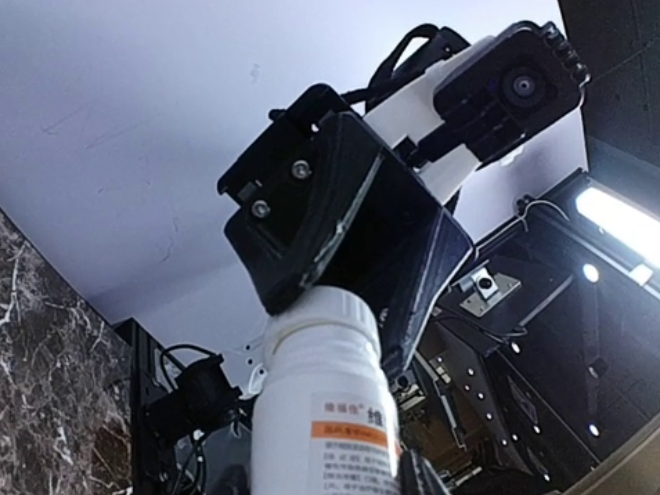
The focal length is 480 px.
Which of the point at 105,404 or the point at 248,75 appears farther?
the point at 248,75

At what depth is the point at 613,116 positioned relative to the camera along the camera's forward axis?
289.7 cm

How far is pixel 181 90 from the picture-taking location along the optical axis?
61.4cm

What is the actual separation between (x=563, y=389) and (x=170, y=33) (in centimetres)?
534.0

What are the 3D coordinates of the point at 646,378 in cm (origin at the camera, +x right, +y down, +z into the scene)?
(283.0, 118.6, 349.1)

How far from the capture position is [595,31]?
2.49m

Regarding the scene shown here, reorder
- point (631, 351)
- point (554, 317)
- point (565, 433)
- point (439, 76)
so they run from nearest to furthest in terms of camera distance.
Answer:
1. point (439, 76)
2. point (631, 351)
3. point (554, 317)
4. point (565, 433)

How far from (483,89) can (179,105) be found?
55.8cm

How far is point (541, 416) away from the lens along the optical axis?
16.888 feet

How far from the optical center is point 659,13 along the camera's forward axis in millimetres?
2108

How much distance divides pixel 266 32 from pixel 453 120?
1.745ft

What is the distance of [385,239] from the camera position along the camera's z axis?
0.624 ft

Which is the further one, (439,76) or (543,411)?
(543,411)

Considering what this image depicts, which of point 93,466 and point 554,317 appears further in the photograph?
point 554,317

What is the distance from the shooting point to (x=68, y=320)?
0.56 meters

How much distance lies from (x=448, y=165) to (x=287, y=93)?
52.4cm

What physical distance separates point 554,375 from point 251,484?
216.73 inches

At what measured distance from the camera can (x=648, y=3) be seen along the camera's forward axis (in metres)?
2.14

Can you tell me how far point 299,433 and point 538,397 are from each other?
19.184 feet

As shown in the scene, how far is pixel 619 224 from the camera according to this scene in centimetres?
69.5

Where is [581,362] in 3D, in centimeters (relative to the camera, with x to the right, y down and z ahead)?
(254.9, 118.2, 426.1)

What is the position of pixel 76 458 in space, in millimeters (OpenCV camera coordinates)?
(-259, 221, 410)

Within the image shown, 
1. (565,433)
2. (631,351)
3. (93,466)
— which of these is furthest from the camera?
(565,433)
